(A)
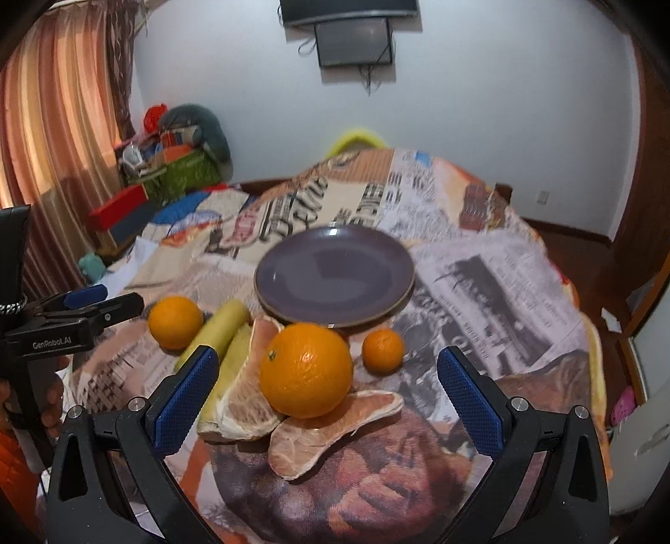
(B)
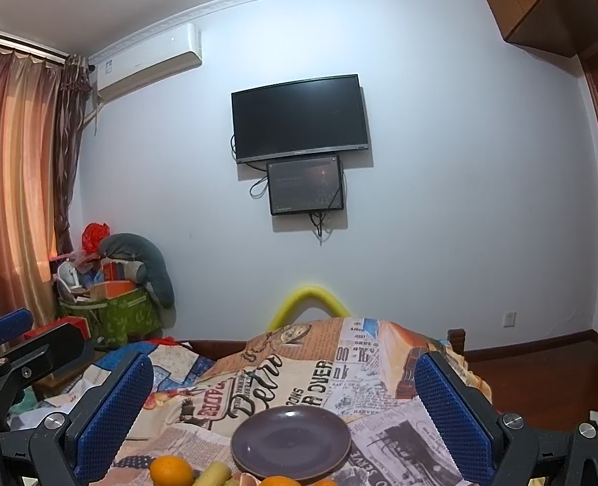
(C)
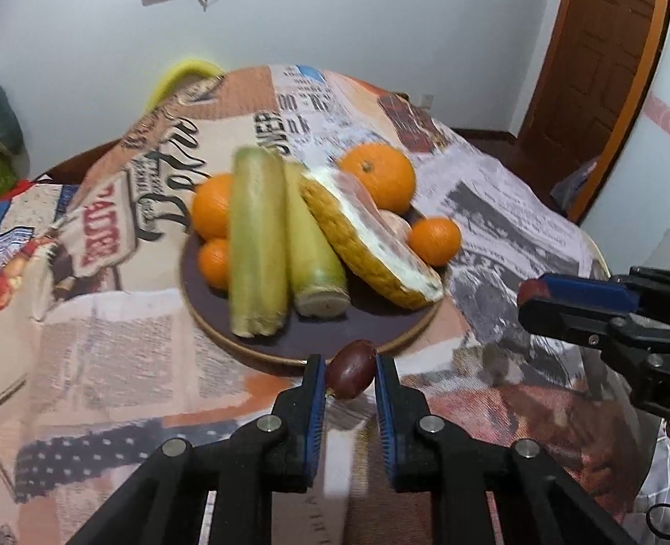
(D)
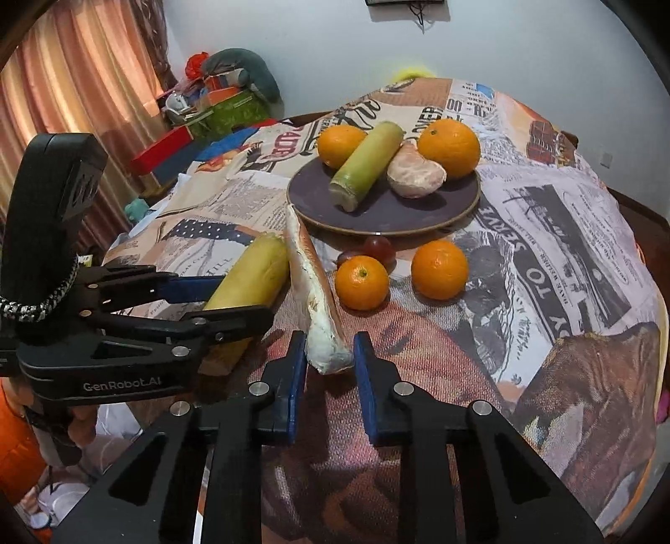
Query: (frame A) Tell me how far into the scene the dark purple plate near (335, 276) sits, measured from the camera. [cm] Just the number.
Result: 32.1
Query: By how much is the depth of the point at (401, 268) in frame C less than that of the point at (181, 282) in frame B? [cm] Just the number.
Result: 169.5
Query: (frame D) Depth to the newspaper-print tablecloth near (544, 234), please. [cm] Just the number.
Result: 16.4
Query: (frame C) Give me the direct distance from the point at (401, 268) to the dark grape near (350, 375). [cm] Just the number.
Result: 8.6
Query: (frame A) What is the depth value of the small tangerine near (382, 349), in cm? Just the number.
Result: 20.3
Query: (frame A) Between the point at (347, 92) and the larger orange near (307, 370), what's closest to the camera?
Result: larger orange near (307, 370)
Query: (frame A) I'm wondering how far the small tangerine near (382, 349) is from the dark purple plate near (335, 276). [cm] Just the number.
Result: 13.7
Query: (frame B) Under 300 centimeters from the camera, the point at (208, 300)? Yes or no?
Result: Yes.
